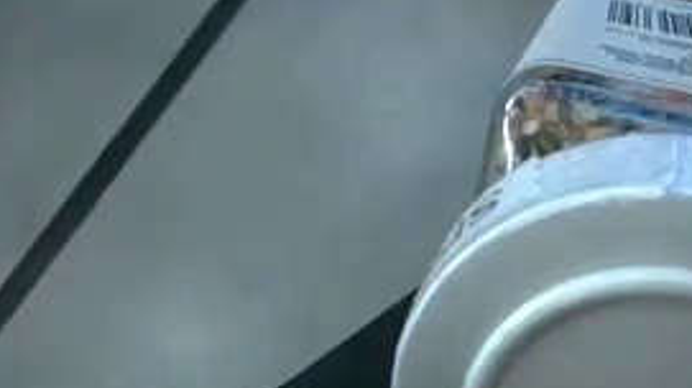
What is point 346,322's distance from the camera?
133.7cm

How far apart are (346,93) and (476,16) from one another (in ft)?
0.881

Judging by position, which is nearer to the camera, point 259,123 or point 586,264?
point 586,264

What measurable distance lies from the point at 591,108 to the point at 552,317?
0.092 ft

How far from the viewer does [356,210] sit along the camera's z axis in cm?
140.5

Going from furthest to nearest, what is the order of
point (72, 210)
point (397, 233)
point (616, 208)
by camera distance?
point (72, 210) > point (397, 233) > point (616, 208)

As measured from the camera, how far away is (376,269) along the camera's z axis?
53.04 inches

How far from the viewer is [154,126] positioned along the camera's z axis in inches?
66.67

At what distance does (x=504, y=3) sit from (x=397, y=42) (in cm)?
20.6

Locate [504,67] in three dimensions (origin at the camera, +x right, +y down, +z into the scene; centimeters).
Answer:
(26.7, -21.3, 137.3)

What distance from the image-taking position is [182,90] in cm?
169.4

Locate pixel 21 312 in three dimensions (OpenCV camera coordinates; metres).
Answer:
(-0.572, 0.216, 1.667)

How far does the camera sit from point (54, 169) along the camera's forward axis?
176.6 centimetres

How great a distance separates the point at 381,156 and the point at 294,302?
0.911 ft

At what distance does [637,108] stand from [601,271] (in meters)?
0.026

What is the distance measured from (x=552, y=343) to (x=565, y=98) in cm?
3.0

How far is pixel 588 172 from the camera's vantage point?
0.214 feet

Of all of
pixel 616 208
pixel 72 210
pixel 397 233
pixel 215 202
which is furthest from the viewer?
pixel 72 210

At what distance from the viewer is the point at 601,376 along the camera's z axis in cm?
6.3

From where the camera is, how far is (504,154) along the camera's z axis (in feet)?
0.277

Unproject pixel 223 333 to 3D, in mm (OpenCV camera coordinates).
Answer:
(-191, 229, 1438)

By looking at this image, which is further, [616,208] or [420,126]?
[420,126]

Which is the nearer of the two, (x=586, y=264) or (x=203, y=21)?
(x=586, y=264)
